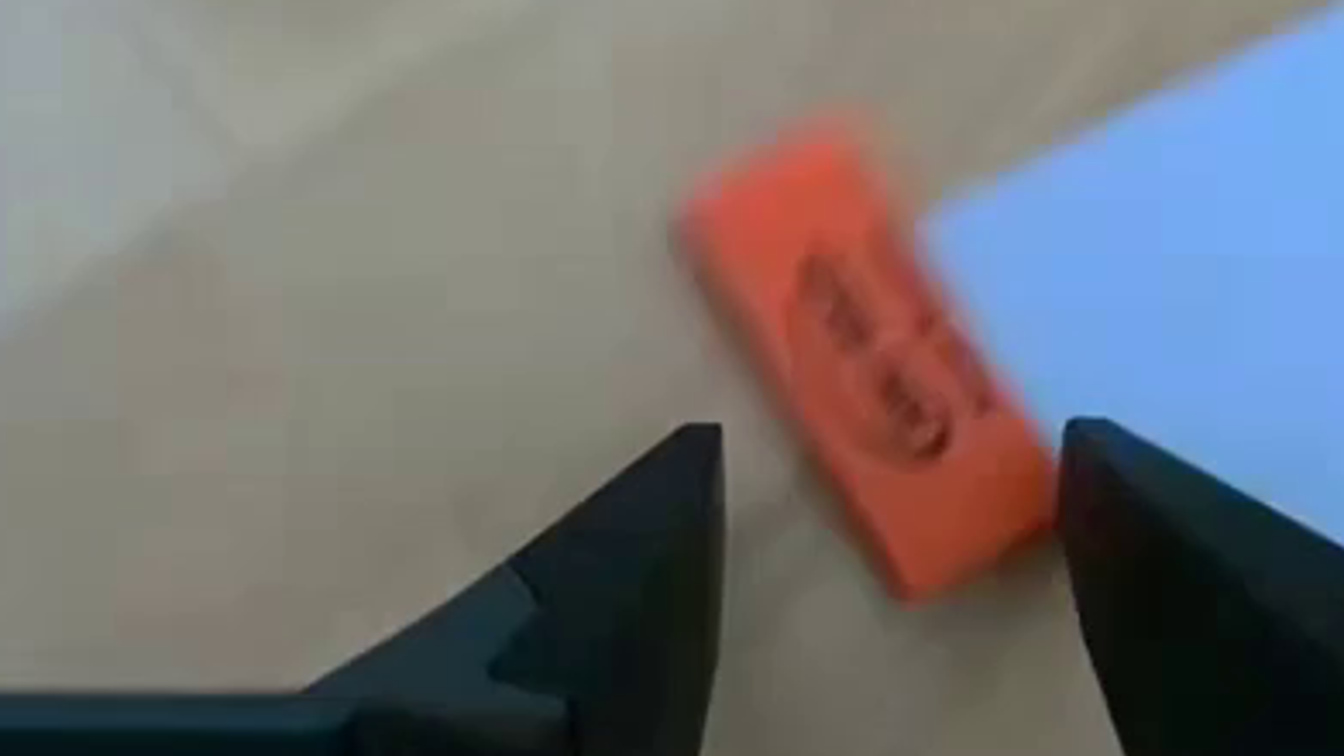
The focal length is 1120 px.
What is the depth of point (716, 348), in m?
0.12
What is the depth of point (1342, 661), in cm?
6.2
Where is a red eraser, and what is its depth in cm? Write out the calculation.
Position in the image: (847, 393)
Edges: (749, 155), (994, 566)
Size in pixels = √((994 - 749)² + (566 - 155)²) = 478 px
Actual size ≈ 5.1 cm
Depth = focal length · actual size / size in pixels = 1120 · 5.1 / 478 = 11.9 cm
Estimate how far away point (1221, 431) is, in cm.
11.6
